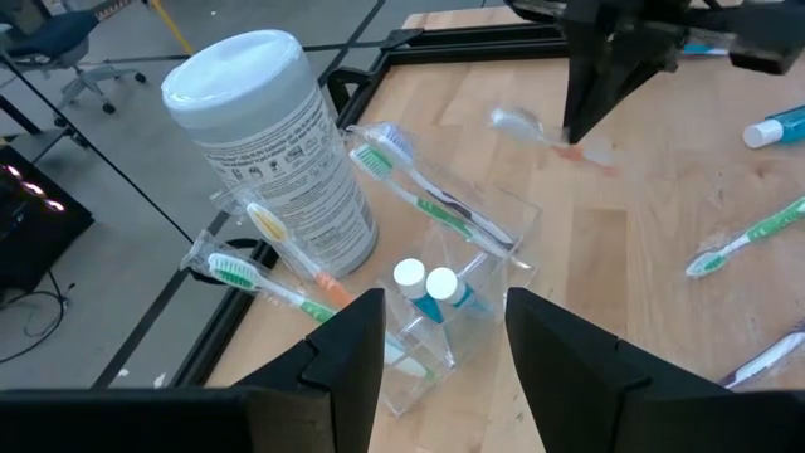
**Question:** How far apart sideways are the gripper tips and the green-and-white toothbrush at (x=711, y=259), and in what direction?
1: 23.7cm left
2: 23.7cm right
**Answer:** 2

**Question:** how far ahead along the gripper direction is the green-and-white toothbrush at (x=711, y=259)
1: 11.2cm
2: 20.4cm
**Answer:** 2

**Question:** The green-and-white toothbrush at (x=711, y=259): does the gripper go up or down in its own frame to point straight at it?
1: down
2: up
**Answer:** 1

